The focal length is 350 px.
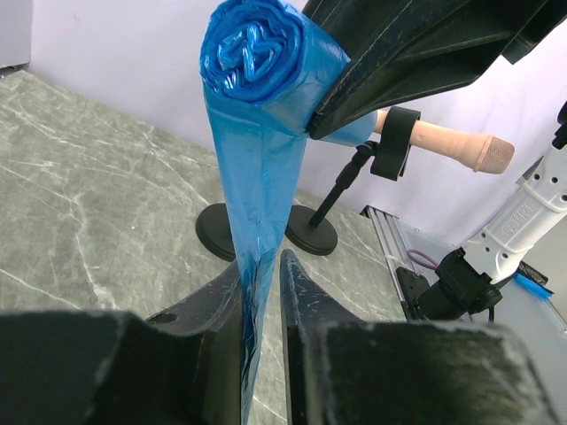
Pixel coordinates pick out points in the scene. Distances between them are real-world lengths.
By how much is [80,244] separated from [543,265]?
116.1 centimetres

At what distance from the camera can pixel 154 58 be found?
0.597 m

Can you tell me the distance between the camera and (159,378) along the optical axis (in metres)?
0.044

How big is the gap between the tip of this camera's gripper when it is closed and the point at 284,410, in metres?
0.268

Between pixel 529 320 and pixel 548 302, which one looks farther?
pixel 548 302

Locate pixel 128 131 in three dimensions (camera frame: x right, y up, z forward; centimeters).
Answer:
(-25.8, 14.0, 58.0)

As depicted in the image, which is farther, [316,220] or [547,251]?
[547,251]

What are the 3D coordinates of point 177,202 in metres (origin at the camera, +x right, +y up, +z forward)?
(-0.153, 0.018, 0.507)

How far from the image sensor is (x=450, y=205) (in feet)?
2.657

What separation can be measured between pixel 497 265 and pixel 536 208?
0.304ft

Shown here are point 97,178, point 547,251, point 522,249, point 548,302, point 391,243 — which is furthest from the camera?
point 547,251

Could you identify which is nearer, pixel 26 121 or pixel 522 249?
pixel 522 249

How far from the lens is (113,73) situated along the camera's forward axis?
0.609 metres

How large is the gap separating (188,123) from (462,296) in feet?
1.826

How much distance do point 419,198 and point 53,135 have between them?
0.714 meters

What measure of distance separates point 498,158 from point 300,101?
0.412 metres

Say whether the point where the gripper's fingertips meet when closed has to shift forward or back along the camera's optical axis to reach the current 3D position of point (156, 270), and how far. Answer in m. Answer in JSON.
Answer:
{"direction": "forward", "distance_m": 0.251}

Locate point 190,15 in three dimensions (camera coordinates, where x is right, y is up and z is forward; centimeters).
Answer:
(-14.9, 32.5, 55.9)

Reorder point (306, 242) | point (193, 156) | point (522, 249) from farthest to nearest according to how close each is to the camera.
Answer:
1. point (193, 156)
2. point (306, 242)
3. point (522, 249)

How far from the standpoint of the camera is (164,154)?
1.896 feet

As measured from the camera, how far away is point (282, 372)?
37.8 cm

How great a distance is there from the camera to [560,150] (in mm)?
363

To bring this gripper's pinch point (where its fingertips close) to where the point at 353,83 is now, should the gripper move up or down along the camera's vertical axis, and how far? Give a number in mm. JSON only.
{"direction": "up", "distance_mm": 60}

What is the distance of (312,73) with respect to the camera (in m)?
0.090

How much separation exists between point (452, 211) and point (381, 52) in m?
0.805

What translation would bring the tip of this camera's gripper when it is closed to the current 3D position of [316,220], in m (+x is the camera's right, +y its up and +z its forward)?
(0.064, 0.009, 0.443)

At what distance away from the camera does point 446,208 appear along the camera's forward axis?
81.3 cm
